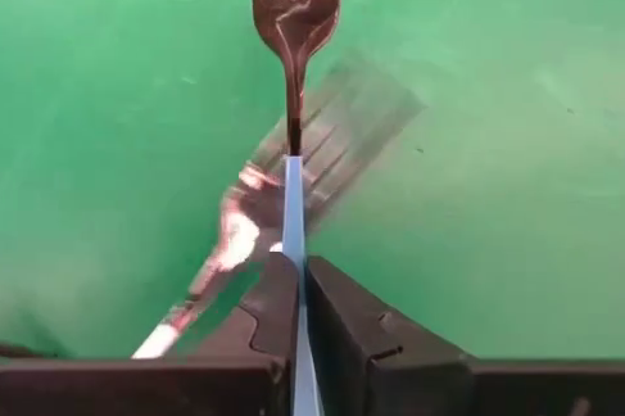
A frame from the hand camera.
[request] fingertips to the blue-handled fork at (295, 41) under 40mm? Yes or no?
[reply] No
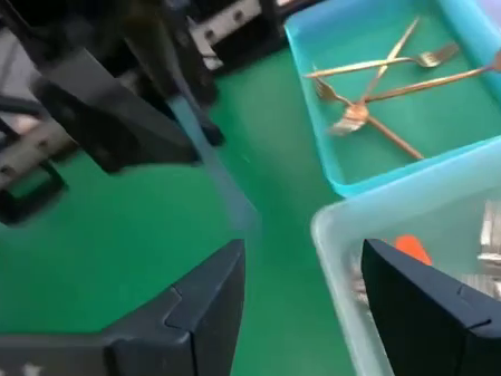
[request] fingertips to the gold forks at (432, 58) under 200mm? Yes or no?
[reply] No
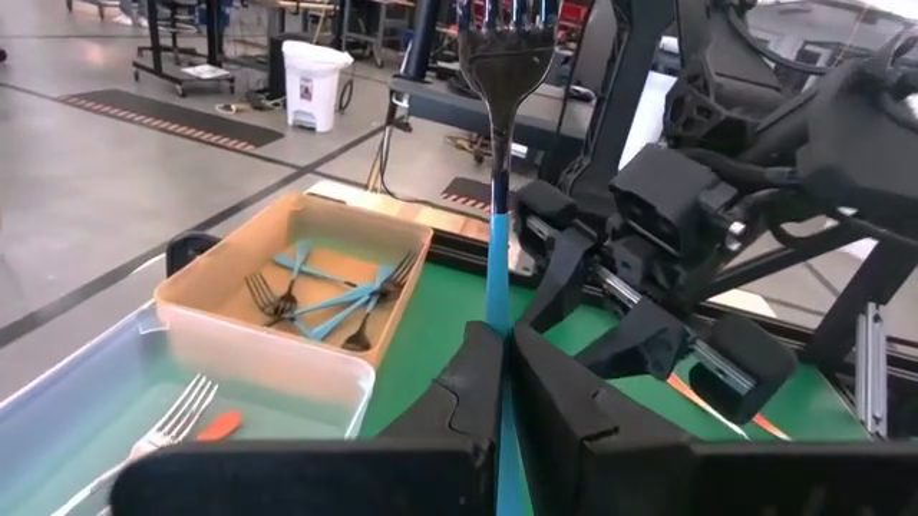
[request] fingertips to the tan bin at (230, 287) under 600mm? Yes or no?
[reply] Yes
